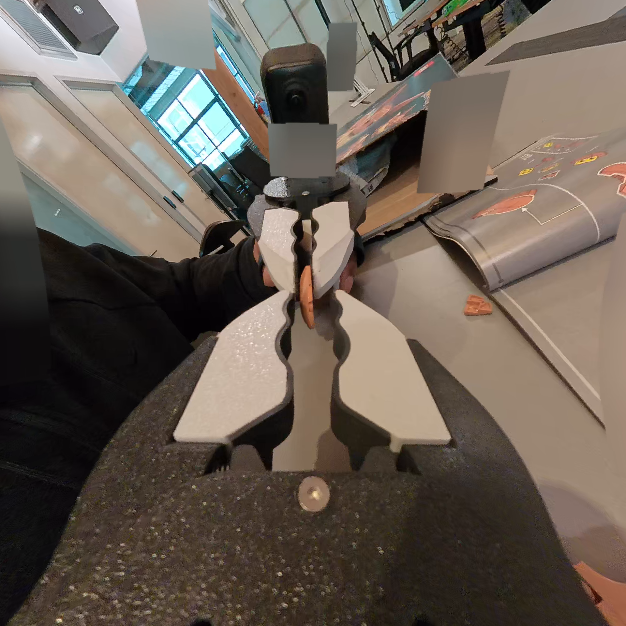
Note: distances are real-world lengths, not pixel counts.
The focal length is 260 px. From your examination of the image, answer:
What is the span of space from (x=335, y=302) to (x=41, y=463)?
0.780 feet

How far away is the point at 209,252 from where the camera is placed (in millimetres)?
561

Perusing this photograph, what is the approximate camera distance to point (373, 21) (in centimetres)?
418.3

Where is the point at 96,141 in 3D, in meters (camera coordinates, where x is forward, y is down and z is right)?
(2.513, -1.643, -2.070)

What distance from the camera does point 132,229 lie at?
2418 mm

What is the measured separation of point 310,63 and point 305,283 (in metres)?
0.15

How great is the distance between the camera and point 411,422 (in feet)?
0.22

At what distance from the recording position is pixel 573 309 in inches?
5.54

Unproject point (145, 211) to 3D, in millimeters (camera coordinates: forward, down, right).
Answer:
(2682, -1034, -1706)

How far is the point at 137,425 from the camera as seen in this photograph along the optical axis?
6.5cm

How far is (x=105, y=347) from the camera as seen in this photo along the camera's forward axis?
0.879 ft

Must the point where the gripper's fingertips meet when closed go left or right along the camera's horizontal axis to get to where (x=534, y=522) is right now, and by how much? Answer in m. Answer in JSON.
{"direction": "right", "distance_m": 0.042}

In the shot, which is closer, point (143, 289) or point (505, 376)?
point (505, 376)

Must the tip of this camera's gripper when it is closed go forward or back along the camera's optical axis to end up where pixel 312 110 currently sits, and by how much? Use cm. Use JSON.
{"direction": "forward", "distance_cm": 5.0}

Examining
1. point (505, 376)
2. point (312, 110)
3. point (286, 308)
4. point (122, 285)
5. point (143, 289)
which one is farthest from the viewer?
point (143, 289)

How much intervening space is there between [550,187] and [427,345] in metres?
0.12

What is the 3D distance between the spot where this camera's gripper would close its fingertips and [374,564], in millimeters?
114

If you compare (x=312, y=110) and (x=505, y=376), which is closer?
(x=505, y=376)

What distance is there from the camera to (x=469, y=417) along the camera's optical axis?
0.225ft

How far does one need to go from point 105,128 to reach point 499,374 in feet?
12.54

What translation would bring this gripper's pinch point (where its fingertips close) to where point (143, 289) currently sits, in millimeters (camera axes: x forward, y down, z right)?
(232, -25, -241)

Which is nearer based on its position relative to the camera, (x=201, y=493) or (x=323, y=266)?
(x=201, y=493)

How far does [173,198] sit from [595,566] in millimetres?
3686

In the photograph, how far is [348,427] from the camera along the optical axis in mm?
72

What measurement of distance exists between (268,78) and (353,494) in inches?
9.14

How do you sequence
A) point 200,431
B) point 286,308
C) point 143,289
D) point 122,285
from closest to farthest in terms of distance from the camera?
point 200,431
point 286,308
point 122,285
point 143,289

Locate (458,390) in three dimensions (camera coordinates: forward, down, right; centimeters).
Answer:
(7.6, 2.2, 4.2)
